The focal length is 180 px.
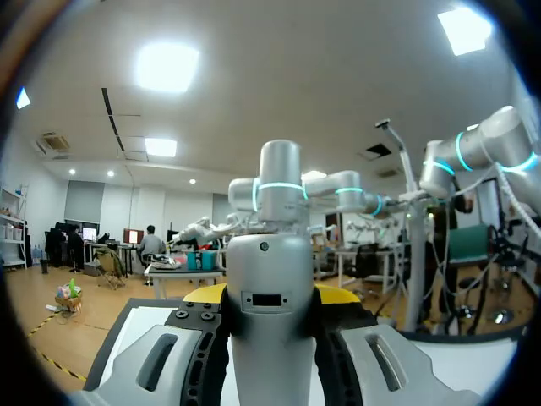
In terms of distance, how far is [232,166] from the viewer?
3.735 metres

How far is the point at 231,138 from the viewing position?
2689 millimetres

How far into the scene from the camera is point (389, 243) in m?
2.928

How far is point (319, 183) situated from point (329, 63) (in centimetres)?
144.3

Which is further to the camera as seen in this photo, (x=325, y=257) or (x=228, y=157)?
(x=325, y=257)

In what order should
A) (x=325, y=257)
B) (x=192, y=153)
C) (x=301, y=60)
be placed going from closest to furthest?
1. (x=301, y=60)
2. (x=192, y=153)
3. (x=325, y=257)

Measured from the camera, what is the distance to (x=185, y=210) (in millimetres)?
4430

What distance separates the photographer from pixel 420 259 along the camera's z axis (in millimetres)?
742

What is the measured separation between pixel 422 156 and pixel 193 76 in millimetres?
4304

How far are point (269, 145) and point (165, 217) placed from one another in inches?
185.33

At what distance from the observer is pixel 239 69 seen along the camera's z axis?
4.544 feet

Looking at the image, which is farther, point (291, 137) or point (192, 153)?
point (192, 153)

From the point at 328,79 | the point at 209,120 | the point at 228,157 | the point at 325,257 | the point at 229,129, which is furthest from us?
the point at 325,257

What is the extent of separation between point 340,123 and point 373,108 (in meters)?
0.558

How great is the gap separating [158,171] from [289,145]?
4.072 meters

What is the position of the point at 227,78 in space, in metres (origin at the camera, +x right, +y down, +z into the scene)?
(-0.503, -1.397, 1.483)

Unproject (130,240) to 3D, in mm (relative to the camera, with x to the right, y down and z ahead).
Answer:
(-3533, 762, 3281)

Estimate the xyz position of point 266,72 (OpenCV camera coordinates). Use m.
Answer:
(-0.086, -1.406, 1.441)

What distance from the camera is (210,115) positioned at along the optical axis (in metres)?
2.079

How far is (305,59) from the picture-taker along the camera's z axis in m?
1.255

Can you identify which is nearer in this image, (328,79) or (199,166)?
(328,79)

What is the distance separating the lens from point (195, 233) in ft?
5.134

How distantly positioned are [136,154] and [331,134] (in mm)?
3672
